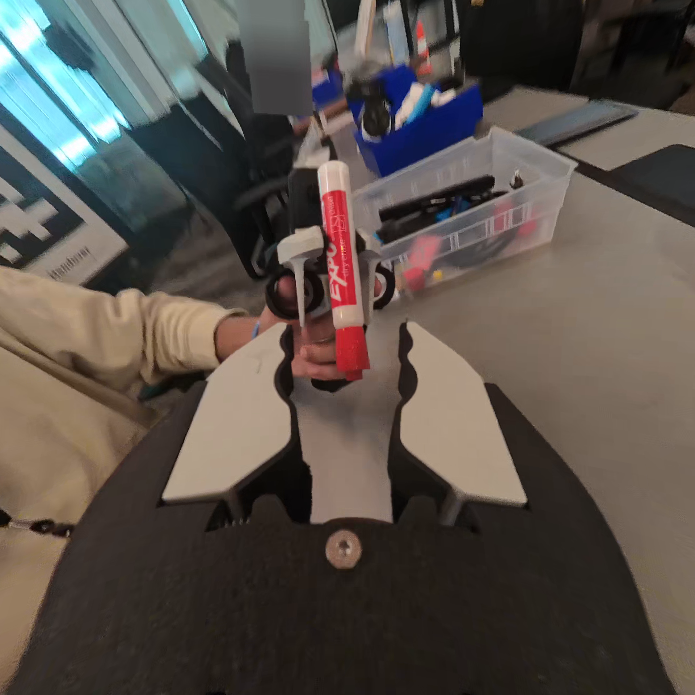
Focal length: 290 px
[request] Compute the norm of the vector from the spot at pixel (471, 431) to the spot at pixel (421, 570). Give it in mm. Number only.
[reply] 38
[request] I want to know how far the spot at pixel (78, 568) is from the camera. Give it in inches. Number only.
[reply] 2.0
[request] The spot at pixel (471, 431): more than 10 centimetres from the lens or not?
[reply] No
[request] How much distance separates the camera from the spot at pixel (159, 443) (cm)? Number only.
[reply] 7.1
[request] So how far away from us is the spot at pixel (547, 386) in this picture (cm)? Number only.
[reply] 29.4
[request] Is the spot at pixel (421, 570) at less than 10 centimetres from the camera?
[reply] Yes
